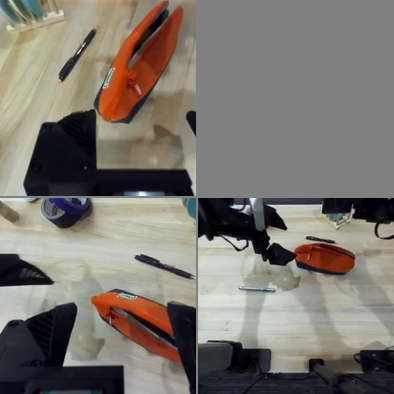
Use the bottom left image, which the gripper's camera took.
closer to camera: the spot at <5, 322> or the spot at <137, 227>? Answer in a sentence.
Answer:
Between the spot at <5, 322> and the spot at <137, 227>, the one closer to the camera is the spot at <137, 227>.
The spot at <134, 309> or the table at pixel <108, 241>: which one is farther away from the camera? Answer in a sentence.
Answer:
Between the table at pixel <108, 241> and the spot at <134, 309>, the one that lies farther from the camera is the table at pixel <108, 241>.
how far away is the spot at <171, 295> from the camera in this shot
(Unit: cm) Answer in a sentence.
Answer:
The z-distance from the camera to the spot at <171, 295> is 39.3 cm.
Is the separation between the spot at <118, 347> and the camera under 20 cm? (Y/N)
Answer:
N
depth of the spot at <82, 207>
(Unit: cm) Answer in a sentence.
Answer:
The spot at <82, 207> appears at a camera distance of 49.4 cm.
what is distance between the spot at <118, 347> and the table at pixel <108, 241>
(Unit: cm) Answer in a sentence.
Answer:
As the crow flies, the spot at <118, 347> to the table at pixel <108, 241> is 25.1 cm.
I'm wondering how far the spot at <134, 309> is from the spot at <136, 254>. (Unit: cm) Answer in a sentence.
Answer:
The segment joining the spot at <136, 254> and the spot at <134, 309> has a length of 17.4 cm.
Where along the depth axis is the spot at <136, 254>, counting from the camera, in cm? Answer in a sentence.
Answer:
The distance between the lens and the spot at <136, 254> is 44.5 cm.
